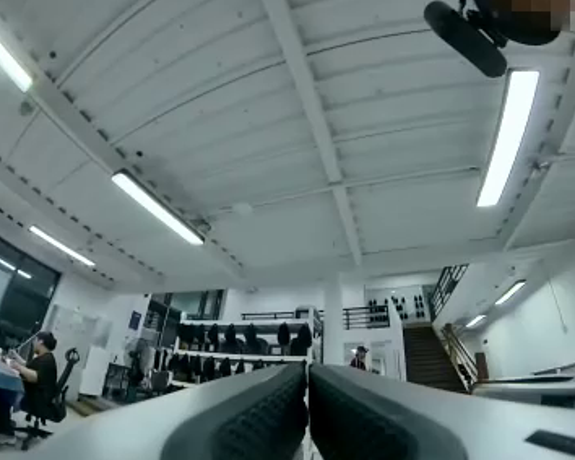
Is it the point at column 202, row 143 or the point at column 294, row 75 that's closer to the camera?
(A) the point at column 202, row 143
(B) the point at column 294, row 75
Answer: (B)
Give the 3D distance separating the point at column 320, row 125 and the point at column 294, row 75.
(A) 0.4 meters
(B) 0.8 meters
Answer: (A)
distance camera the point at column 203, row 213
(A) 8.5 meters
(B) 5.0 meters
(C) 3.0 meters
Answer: (C)
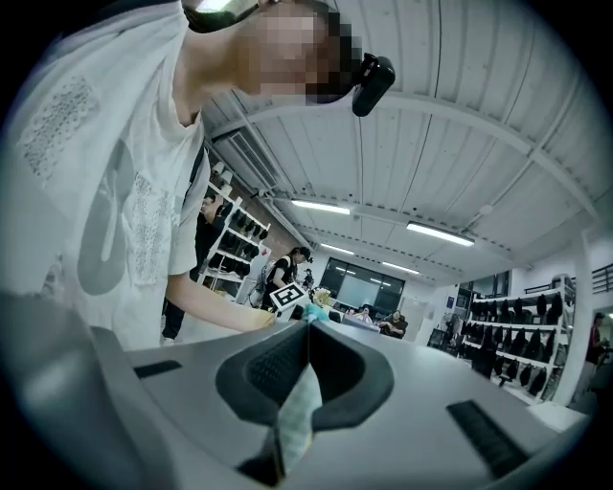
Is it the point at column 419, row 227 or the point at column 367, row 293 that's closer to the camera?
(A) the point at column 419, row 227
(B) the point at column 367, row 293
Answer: (A)
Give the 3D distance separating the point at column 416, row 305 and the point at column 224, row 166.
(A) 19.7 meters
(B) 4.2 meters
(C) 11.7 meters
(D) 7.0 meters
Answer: (D)
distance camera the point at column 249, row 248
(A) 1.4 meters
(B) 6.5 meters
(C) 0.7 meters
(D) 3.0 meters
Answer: (D)
